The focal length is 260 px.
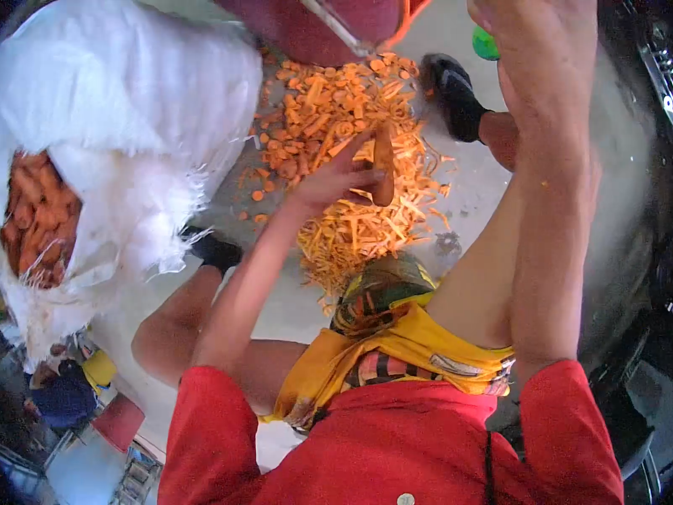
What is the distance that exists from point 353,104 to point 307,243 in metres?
0.409

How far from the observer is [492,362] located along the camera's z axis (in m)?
0.292

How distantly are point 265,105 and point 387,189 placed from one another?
19.17 inches

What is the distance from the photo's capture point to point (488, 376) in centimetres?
29.9

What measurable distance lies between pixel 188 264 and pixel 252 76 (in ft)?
2.158

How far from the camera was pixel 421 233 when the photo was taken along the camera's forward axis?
2.336 ft

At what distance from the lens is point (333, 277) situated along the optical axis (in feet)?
2.548

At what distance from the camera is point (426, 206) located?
0.678 metres

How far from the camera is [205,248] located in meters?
0.787

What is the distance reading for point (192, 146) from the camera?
33.1 cm

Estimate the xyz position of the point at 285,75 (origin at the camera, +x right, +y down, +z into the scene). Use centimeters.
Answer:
(-14.0, -48.1, 57.8)

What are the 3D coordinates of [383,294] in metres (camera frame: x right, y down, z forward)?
(0.089, 0.079, 0.481)

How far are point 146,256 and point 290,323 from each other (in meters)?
0.632

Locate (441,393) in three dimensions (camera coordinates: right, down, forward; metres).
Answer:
(0.144, 0.195, 0.300)

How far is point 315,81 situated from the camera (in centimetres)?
58.1

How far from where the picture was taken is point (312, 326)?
85.4 centimetres

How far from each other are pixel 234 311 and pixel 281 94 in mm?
585
